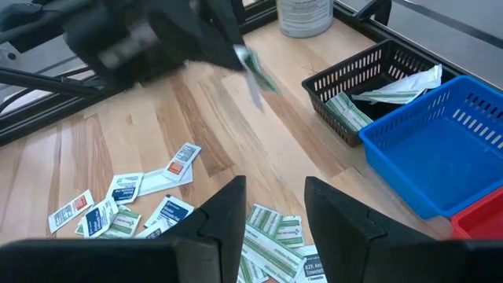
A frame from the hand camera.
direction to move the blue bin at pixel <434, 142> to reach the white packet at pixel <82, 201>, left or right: left
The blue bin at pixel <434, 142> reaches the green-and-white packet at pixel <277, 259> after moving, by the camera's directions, 19.8 cm left, 12.5 cm down and 4.0 cm back.
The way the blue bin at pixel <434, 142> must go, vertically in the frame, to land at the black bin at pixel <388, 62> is up.
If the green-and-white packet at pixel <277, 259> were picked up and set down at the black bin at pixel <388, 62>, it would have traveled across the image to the right.
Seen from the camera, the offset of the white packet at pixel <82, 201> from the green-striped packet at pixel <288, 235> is 28.8 cm left, 1.7 cm up and 8.4 cm forward.
